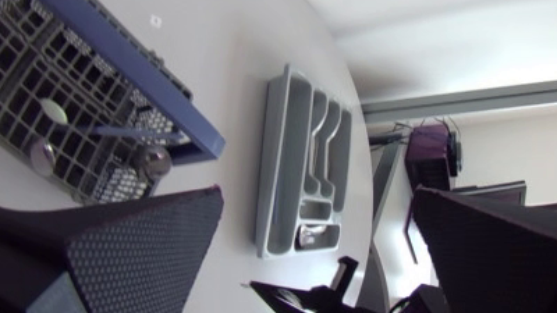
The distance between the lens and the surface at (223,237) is 50 centimetres.
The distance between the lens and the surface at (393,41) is 94 centimetres.
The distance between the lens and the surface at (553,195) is 150 centimetres.
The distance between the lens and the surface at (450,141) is 130 centimetres.
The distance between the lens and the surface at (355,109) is 95 centimetres.
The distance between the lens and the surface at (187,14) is 45 centimetres.
